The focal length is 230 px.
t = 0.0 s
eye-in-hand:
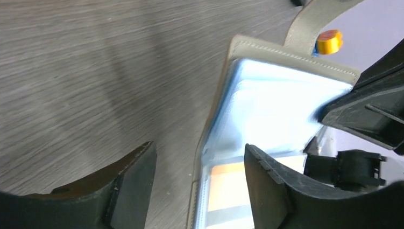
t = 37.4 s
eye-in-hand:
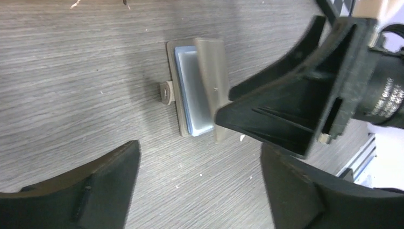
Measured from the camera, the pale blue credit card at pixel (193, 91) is 26.5 centimetres away.
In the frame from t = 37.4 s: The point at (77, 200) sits 7.6 centimetres from the camera.
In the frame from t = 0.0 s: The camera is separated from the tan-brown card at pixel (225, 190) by 16.9 centimetres.
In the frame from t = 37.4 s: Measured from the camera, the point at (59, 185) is 7.6 centimetres away.
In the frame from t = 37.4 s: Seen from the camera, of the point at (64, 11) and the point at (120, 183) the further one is the point at (64, 11).
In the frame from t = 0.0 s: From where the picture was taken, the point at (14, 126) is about 14.2 centimetres away.
